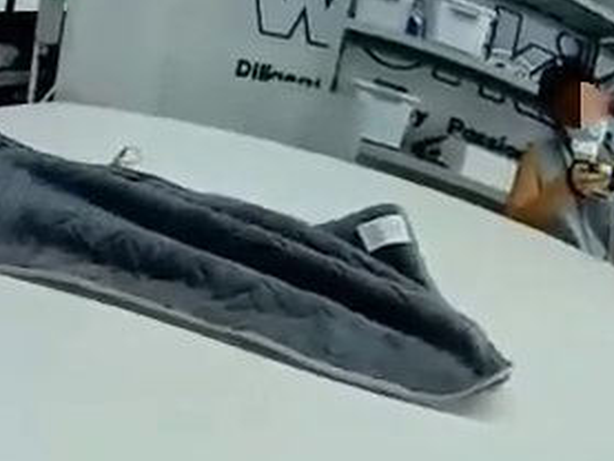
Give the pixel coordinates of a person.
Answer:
(575, 160)

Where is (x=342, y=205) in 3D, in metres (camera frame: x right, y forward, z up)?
(0.051, 0.669, 0.037)

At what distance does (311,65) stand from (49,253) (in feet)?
7.960

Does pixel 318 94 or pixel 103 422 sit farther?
pixel 318 94

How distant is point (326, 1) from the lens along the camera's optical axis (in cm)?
243.5

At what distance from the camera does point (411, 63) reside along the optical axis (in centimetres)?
246.1

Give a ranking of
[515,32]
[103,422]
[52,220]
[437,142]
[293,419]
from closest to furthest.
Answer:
[103,422] → [293,419] → [52,220] → [437,142] → [515,32]

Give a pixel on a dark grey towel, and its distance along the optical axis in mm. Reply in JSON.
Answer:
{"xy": [145, 255], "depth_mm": 322}

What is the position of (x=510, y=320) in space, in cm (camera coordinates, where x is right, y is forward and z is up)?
(21.2, 44.1, -8.3)

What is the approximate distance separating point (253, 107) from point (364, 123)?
0.756 metres

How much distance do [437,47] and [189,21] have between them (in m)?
1.424

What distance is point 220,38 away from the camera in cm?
252.2

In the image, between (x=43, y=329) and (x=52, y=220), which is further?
(x=52, y=220)

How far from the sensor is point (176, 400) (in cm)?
21.7

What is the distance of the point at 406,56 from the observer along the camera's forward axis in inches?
96.56

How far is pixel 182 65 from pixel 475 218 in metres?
2.195

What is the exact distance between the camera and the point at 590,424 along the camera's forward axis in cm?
29.7

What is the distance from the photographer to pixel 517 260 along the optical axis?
681 millimetres

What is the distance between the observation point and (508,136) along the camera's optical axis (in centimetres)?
253.7
